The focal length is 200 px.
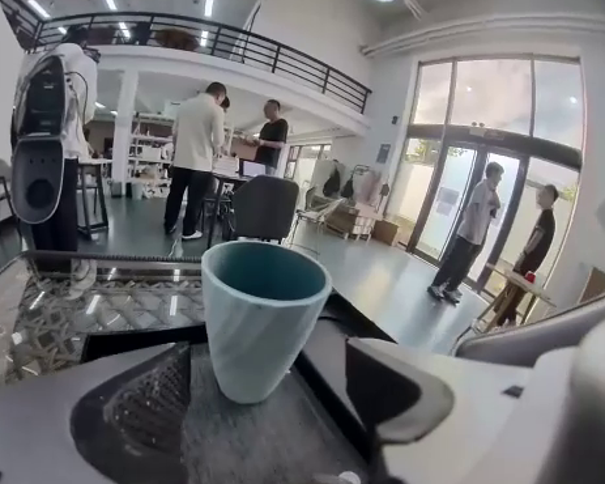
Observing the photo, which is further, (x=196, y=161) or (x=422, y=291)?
(x=422, y=291)

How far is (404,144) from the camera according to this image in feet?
13.68

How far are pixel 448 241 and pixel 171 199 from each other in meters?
4.44

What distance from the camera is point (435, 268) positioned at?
137.53 inches

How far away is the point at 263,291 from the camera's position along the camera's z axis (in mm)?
151

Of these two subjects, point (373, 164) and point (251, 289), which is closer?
point (251, 289)

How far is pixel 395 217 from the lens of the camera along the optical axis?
4405 millimetres

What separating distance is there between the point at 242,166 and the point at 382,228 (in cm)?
339.5

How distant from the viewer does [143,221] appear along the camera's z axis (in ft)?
6.11

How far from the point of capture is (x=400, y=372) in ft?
0.23

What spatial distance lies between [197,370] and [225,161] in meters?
2.05

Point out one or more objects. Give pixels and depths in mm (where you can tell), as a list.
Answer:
- cup (261, 314): 89 mm
- glass doors (460, 138)
- railed balcony (225, 43)

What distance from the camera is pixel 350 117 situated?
169.12 inches

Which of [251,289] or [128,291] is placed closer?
[251,289]

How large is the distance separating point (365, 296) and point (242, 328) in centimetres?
191.4

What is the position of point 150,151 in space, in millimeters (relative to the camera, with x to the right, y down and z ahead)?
(-2671, -1710, 2745)

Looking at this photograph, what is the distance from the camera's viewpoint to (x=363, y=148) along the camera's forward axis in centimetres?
461.5

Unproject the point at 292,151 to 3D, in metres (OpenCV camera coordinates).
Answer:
(-0.256, -2.769, 5.731)
